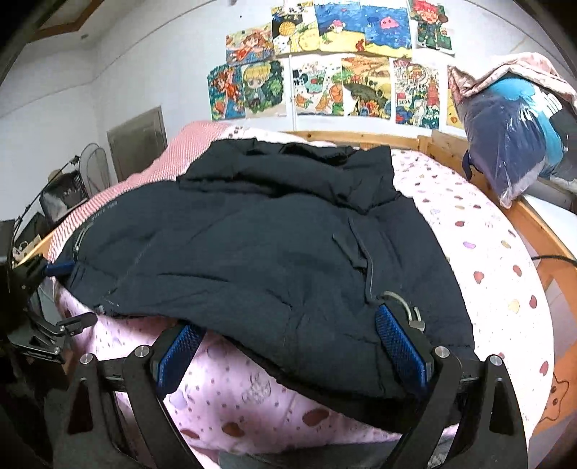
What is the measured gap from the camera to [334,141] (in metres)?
1.068

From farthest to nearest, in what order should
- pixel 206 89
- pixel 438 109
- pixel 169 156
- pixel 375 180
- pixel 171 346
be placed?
pixel 206 89, pixel 438 109, pixel 169 156, pixel 375 180, pixel 171 346

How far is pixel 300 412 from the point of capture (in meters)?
0.132

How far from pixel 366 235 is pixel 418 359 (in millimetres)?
189

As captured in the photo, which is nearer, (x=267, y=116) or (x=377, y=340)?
(x=377, y=340)

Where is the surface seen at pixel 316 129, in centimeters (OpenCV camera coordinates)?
(14.9, -62.0, 111.3)

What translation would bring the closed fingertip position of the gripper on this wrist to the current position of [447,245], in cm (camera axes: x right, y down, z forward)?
(18.9, -3.3, 9.2)

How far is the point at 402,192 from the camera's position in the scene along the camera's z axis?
391 millimetres

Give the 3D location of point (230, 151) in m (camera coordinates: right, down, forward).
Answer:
(-0.144, -0.222, 0.504)

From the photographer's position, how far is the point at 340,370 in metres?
0.102

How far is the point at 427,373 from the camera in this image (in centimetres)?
6.1

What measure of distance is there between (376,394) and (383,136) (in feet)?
3.820

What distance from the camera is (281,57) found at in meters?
0.907

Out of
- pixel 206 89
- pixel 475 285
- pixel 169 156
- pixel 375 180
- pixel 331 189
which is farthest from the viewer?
pixel 206 89

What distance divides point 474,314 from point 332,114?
1.168m

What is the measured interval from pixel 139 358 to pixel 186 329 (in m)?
0.034

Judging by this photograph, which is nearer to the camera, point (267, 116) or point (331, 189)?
point (331, 189)

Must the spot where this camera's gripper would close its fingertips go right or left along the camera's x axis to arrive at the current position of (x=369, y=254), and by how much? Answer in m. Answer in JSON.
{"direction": "right", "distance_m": 0.078}

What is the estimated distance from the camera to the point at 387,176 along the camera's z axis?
0.409 m

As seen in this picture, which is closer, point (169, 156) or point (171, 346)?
point (171, 346)

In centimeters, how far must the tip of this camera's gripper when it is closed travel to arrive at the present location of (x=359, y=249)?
12.1

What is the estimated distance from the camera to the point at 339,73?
0.895m

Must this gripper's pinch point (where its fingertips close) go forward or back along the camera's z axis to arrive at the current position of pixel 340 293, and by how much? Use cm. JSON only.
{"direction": "forward", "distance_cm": 4.1}

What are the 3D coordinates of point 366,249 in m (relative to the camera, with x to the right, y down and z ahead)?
(0.078, 0.007, 0.220)

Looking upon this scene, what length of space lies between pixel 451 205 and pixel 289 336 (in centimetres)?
34.4

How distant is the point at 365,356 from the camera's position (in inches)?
4.16

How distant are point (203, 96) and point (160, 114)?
0.440 metres
